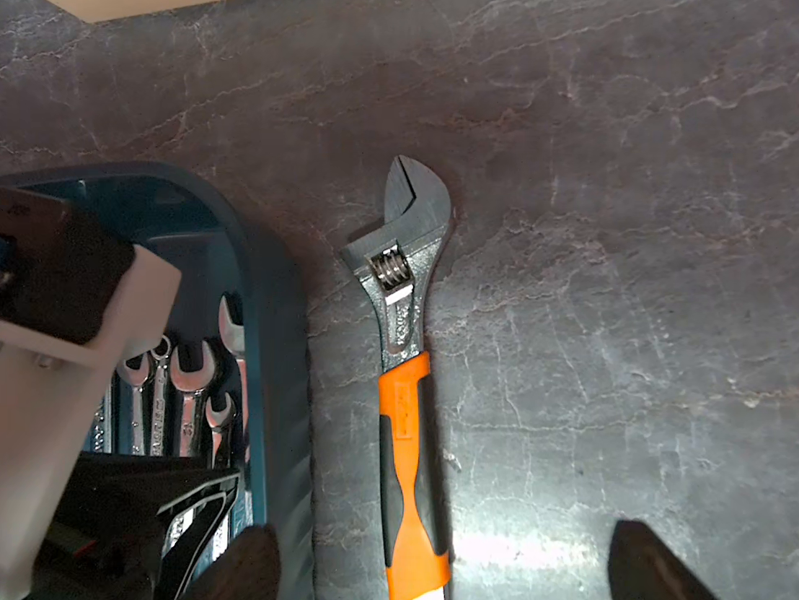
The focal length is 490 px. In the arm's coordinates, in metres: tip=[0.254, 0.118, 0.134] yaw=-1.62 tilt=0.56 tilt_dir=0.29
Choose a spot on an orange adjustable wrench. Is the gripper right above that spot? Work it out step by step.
Orange adjustable wrench: pixel (403, 423)
Where the gripper would land: (497, 420)
Error right in the image: about -0.039 m
Error up in the image: about -0.001 m
Image right, in the arm's axes = (cos(yaw), sin(yaw)) = (cos(-1.62), sin(-1.62)) = (-0.049, -0.999)
Image up, in the arm's axes = (-sin(yaw), cos(yaw)) = (0.999, -0.049)
Move = error right * image right + error up * image up = -0.039 * (-0.049, -0.999) + (-0.001) * (0.999, -0.049) = (0.001, 0.039) m
Goal = tip + move = (0.254, 0.118) + (0.001, 0.039) = (0.255, 0.157) m
Distance to move = sqrt(0.001^2 + 0.039^2) = 0.039 m
Lined up (within 0.02 m)? 0.039 >= 0.02, so no
